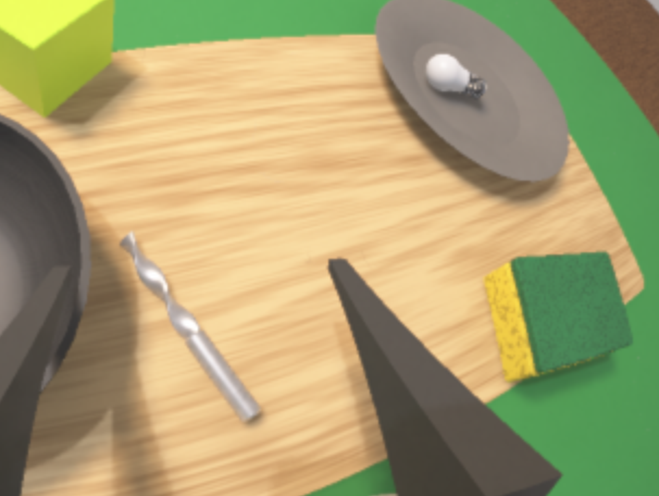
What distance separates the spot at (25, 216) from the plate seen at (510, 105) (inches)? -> 11.9
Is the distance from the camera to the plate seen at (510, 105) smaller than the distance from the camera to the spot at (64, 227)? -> Nope
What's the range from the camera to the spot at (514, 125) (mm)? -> 308
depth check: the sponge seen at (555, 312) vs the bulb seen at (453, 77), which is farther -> bulb
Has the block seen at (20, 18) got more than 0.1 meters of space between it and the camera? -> Yep
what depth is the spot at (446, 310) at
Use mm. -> 231
